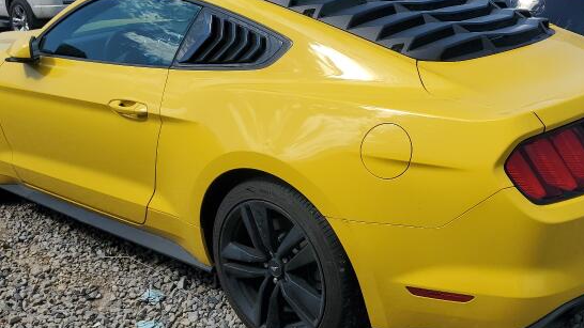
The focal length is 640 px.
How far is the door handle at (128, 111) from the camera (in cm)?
271.1
